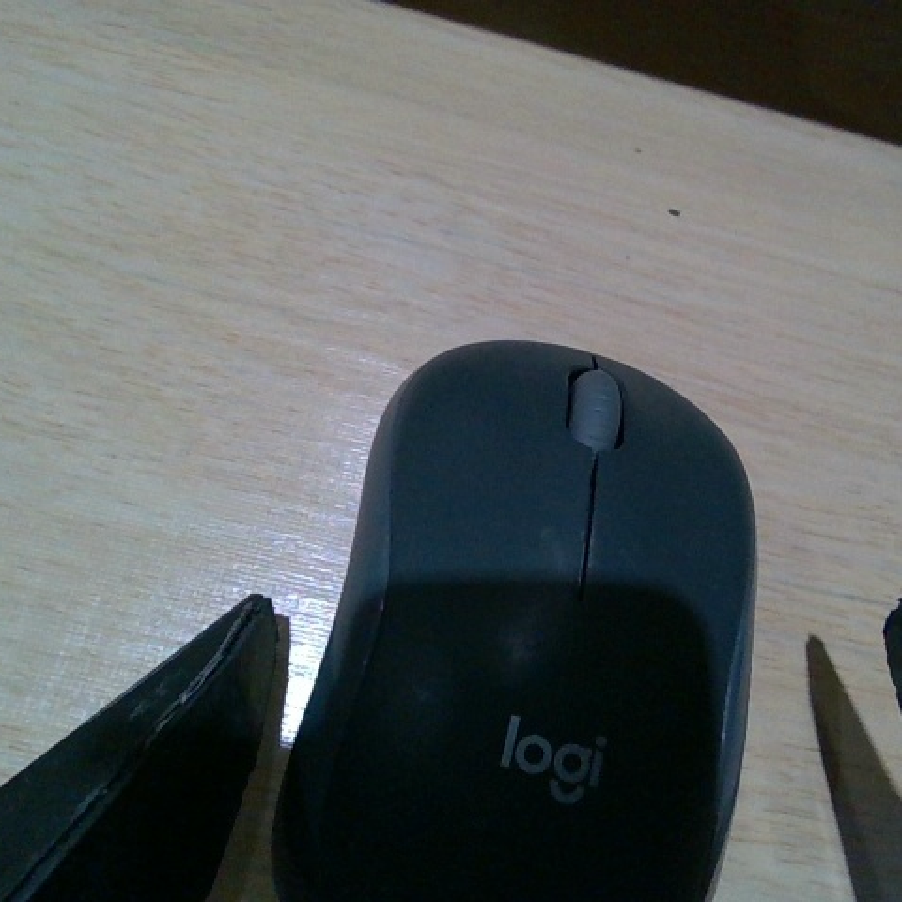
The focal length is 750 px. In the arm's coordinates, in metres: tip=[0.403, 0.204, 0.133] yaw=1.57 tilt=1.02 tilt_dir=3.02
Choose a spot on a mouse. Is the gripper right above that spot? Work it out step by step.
Mouse: pixel (551, 602)
Going straight down, the gripper lands at: (571, 627)
Error right in the image ≈ -0.005 m
Error up in the image ≈ -0.001 m
Image right, in the arm's axes = (cos(yaw), sin(yaw)) = (cos(1.57), sin(1.57)) = (0.001, 1.000)
Image up, in the arm's axes = (-sin(yaw), cos(yaw)) = (-1.000, 0.001)
Move = error right · image right + error up · image up = -0.005 · (0.001, 1.000) + (-0.001) · (-1.000, 0.001) = (0.001, -0.005) m
New position = tip + move = (0.403, 0.204) + (0.001, -0.005) = (0.404, 0.199) m
Distance to move = √(0.001² + (-0.005)²) = 0.005 m
Lined up (within 0.02 m)? 0.005 < 0.02, so yes
